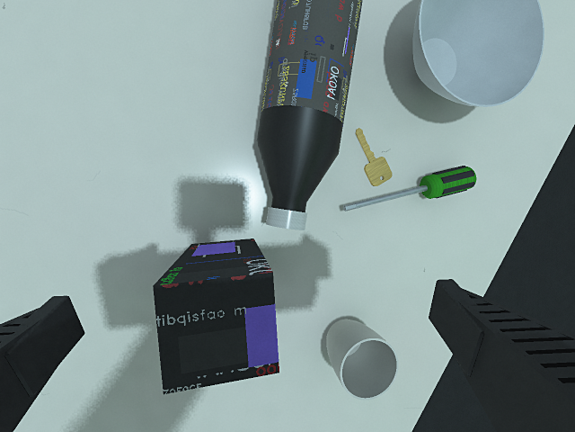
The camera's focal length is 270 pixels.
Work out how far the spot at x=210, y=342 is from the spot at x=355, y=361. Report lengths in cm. 17.8cm
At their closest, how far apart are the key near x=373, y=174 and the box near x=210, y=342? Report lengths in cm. 11.7cm
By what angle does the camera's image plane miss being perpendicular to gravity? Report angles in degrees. 12°
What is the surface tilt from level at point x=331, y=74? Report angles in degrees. 17°
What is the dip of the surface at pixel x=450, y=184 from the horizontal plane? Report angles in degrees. 8°
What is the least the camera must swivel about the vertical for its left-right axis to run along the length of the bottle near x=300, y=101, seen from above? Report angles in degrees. 81°
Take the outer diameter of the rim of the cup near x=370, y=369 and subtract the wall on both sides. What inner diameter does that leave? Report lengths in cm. 4.5cm
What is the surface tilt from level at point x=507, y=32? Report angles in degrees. 58°
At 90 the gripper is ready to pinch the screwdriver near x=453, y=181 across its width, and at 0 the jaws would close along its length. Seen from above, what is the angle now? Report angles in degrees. 11°
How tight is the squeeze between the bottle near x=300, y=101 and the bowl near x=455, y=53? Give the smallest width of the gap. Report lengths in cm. 4.1cm
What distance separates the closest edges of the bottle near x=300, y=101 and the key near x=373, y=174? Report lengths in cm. 3.3cm
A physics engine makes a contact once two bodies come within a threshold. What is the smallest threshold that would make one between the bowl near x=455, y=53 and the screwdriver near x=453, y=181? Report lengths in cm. 5.4cm
